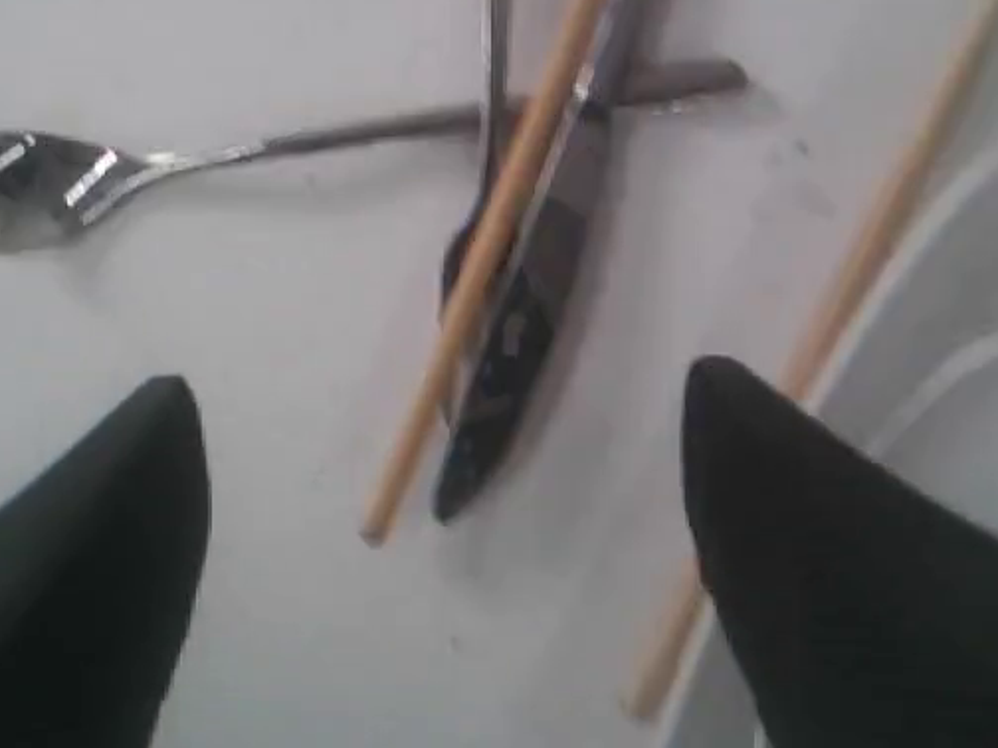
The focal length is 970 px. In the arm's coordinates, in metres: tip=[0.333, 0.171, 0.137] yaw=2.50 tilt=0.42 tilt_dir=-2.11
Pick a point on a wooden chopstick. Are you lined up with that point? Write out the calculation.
Wooden chopstick: pixel (517, 177)
Spot straight below the gripper: (435, 389)
Offset right in the picture: about 0.020 m
Offset up in the picture: about 0.055 m
Picture right, in the arm's axes = (cos(yaw), sin(yaw)) = (cos(2.50), sin(2.50)) = (-0.801, 0.598)
Picture up, in the arm's axes = (-sin(yaw), cos(yaw)) = (-0.598, -0.801)
Move = offset right * picture right + offset up * picture up = 0.020 * (-0.801, 0.598) + 0.055 * (-0.598, -0.801) = (-0.049, -0.032) m
Target = tip + move = (0.333, 0.171) + (-0.049, -0.032) = (0.284, 0.139) m
Distance to move = sqrt((-0.049)^2 + (-0.032)^2) = 0.059 m
Lined up (within 0.02 m)? 0.059 >= 0.02, so no
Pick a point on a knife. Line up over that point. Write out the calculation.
Knife: pixel (511, 339)
Spot straight below the gripper: (435, 389)
Offset right in the picture: about 0.019 m
Offset up in the picture: about 0.013 m
Picture right, in the arm's axes = (cos(yaw), sin(yaw)) = (cos(2.50), sin(2.50)) = (-0.801, 0.598)
Picture up, in the arm's axes = (-sin(yaw), cos(yaw)) = (-0.598, -0.801)
Move = offset right * picture right + offset up * picture up = 0.019 * (-0.801, 0.598) + 0.013 * (-0.598, -0.801) = (-0.023, 0.001) m
Target = tip + move = (0.333, 0.171) + (-0.023, 0.001) = (0.310, 0.172) m
Distance to move = sqrt((-0.023)^2 + 0.001^2) = 0.023 m
Lined up before moving (within 0.02 m)? 0.023 >= 0.02, so no
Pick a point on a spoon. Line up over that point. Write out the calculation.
Spoon: pixel (22, 185)
Spot straight below the gripper: (435, 389)
Offset right in the picture: about -0.111 m
Offset up in the picture: about 0.052 m
Picture right, in the arm's axes = (cos(yaw), sin(yaw)) = (cos(2.50), sin(2.50)) = (-0.801, 0.598)
Picture up, in the arm's axes = (-sin(yaw), cos(yaw)) = (-0.598, -0.801)
Move = offset right * picture right + offset up * picture up = -0.111 * (-0.801, 0.598) + 0.052 * (-0.598, -0.801) = (0.058, -0.108) m
Target = tip + move = (0.333, 0.171) + (0.058, -0.108) = (0.391, 0.063) m
Distance to move = sqrt(0.058^2 + (-0.108)^2) = 0.123 m
Lined up before moving (within 0.02 m)? 0.123 >= 0.02, so no
